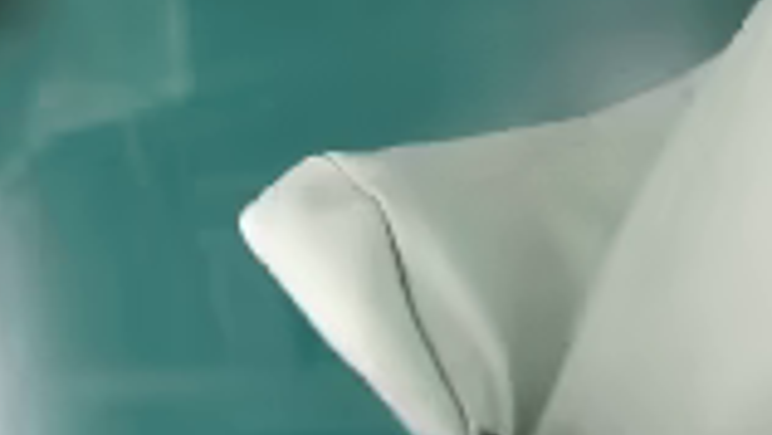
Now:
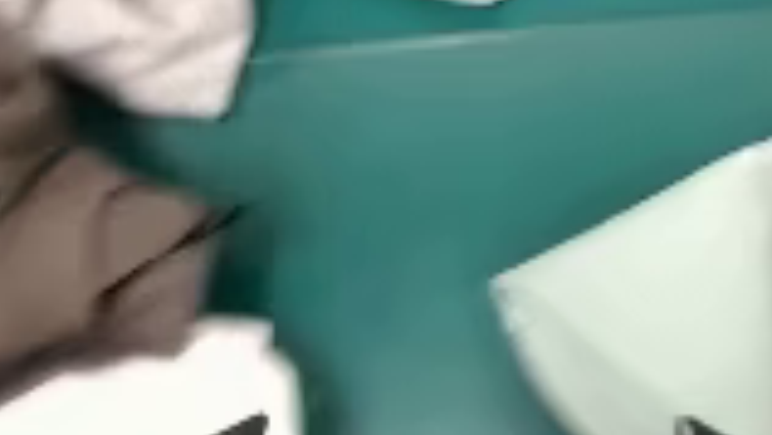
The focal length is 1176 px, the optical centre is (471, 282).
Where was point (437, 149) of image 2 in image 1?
out of view
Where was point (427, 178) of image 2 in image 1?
out of view
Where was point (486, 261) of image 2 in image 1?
out of view
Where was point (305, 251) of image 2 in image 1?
out of view
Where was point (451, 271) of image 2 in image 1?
out of view
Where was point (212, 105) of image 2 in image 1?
out of view
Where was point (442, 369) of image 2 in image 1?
out of view
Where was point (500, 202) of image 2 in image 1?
out of view
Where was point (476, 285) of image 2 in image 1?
out of view
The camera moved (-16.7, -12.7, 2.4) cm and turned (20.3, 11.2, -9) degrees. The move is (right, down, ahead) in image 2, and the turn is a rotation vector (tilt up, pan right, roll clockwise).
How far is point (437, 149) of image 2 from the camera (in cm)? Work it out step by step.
Same point in image 1: out of view, so can't triangulate
Depth by eye ≈ 41.8 cm
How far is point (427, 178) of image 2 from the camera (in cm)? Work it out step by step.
Same point in image 1: out of view, so can't triangulate
Depth by eye ≈ 41.6 cm
